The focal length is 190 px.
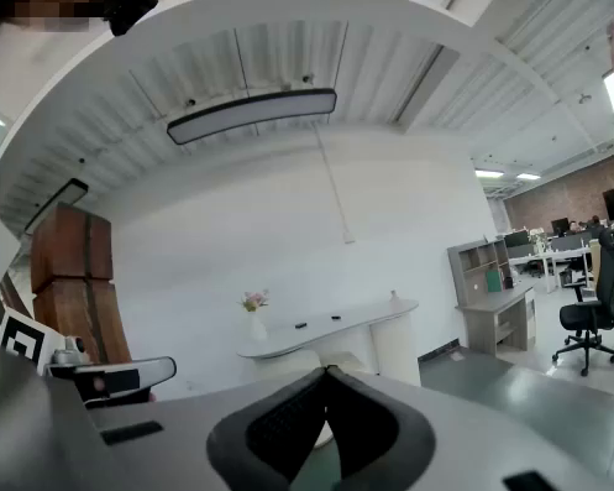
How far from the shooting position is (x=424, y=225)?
1.579 m

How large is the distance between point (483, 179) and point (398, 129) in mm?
3221

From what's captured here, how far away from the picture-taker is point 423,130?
183.8cm

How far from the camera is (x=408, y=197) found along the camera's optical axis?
5.363ft

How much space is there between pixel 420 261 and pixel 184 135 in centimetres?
209.5

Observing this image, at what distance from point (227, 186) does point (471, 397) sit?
96.90 inches

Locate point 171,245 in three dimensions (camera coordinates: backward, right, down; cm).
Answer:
(-149.7, -119.5, -3.2)

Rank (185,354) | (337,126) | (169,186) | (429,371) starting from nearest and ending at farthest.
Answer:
(429,371) < (185,354) < (169,186) < (337,126)

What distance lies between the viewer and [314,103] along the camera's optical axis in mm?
1151

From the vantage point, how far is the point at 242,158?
1674 mm

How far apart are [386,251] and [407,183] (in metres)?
0.748

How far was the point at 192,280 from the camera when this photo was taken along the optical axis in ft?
4.715

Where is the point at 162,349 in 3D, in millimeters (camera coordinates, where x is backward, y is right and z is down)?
(-1304, -1313, 854)

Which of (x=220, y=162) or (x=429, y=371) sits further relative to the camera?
(x=220, y=162)

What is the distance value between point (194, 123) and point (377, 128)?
170.0 centimetres

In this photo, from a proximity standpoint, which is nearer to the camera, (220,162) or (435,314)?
(435,314)

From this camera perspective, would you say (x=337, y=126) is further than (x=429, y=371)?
Yes

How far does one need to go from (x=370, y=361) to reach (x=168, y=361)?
1578 millimetres

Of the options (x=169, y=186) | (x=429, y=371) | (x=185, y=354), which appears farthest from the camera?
(x=169, y=186)

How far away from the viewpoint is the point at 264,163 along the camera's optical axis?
1.664 meters

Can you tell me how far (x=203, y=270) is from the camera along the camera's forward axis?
1456 millimetres

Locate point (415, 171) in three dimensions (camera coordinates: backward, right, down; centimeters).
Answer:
(-170.2, 108.7, -79.8)

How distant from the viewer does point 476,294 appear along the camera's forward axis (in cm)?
143.7
